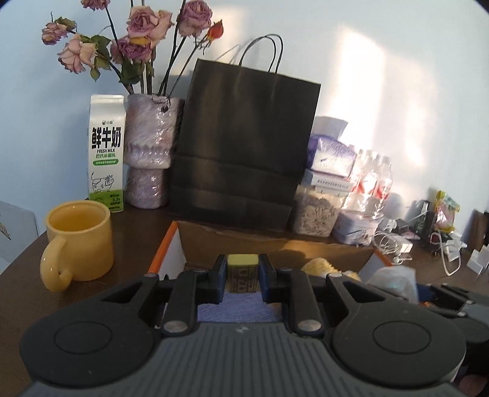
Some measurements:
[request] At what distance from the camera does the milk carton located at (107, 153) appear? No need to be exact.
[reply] About 37 cm from the camera.
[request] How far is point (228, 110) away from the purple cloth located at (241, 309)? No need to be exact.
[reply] 35 cm or so.
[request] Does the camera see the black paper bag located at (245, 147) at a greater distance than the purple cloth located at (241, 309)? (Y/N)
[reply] Y
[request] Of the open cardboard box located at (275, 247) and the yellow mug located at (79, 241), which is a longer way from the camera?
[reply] I'd go with the open cardboard box.
